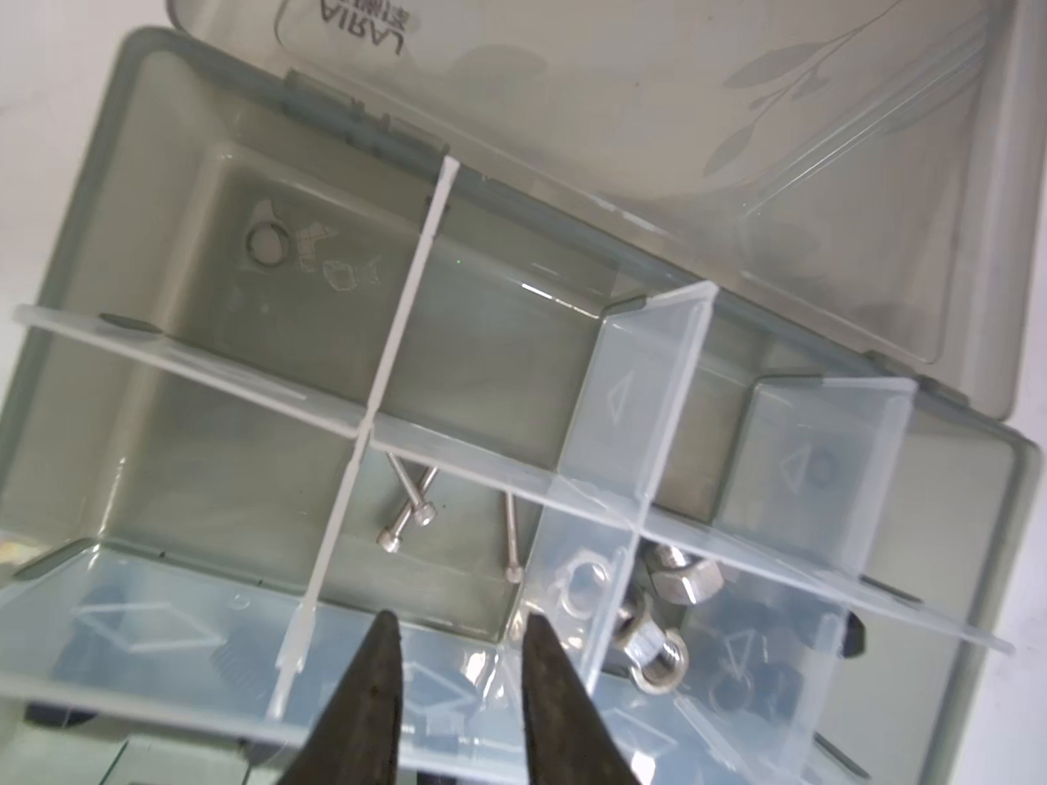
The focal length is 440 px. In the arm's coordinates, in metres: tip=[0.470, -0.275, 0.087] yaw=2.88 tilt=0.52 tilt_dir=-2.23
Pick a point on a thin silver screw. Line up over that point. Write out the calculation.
Thin silver screw: pixel (392, 535)
Where the gripper would land: (421, 546)
Gap right in the picture ≈ -0.010 m
Gap up in the picture ≈ 0.005 m
Picture right, in the arm's axes = (cos(yaw), sin(yaw)) = (cos(2.88), sin(2.88)) = (-0.966, 0.259)
Picture up, in the arm's axes = (-sin(yaw), cos(yaw)) = (-0.259, -0.966)
Move = gap right · picture right + gap up · picture up = -0.010 · (-0.966, 0.259) + 0.005 · (-0.259, -0.966) = (0.008, -0.007) m
New position = tip + move = (0.470, -0.275) + (0.008, -0.007) = (0.478, -0.282) m
Length of the move = √(0.008² + (-0.007)²) = 0.011 m
Already lined up (within 0.02 m)? 0.011 < 0.02, so yes
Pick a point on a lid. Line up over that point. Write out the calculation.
Lid: pixel (702, 137)
Where the gripper would land: (421, 546)
Gap right in the picture ≈ 0.107 m
Gap up in the picture ≈ 0.141 m
Picture right, in the arm's axes = (cos(yaw), sin(yaw)) = (cos(2.88), sin(2.88)) = (-0.966, 0.259)
Picture up, in the arm's axes = (-sin(yaw), cos(yaw)) = (-0.259, -0.966)
Move = gap right · picture right + gap up · picture up = 0.107 · (-0.966, 0.259) + 0.141 · (-0.259, -0.966) = (-0.140, -0.108) m
New position = tip + move = (0.470, -0.275) + (-0.140, -0.108) = (0.330, -0.383) m
Length of the move = √((-0.140)² + (-0.108)²) = 0.177 m
Already lined up (within 0.02 m)? 0.177 ≥ 0.02, so no
